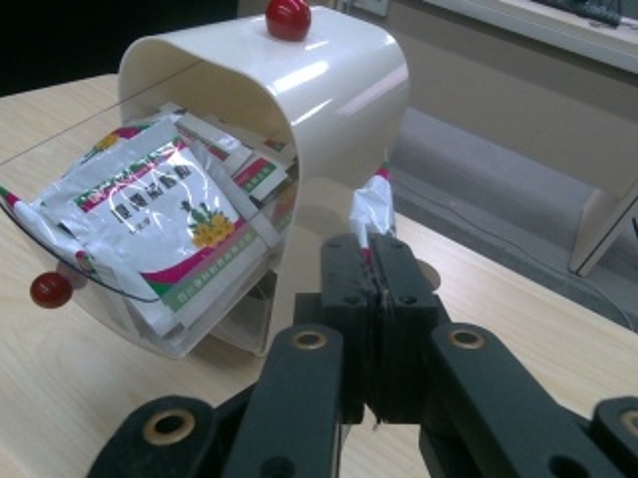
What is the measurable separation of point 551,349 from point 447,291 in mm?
104

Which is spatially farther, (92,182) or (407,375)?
(92,182)

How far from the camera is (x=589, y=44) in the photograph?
47.98 inches

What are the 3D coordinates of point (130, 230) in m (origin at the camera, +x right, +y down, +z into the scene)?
(-0.082, -0.004, 0.189)

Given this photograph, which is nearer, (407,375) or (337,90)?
(407,375)

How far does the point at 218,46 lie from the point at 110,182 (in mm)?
87

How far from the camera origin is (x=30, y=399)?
0.276 meters

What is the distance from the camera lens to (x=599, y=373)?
15.05 inches

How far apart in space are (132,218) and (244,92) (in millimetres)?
157

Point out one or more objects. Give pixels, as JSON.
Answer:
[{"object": "box", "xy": [288, 18]}, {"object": "small white plastic sachet", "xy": [369, 212]}]

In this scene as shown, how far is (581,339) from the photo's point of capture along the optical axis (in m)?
0.410

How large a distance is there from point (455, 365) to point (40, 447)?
0.288m

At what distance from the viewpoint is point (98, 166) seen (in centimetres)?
19.0

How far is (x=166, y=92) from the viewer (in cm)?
27.7

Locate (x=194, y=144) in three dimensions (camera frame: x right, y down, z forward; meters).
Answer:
(-0.062, -0.048, 0.217)

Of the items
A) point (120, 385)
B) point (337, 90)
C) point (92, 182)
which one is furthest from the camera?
point (120, 385)

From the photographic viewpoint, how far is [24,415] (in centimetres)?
26.8

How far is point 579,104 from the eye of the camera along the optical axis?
131.6 centimetres
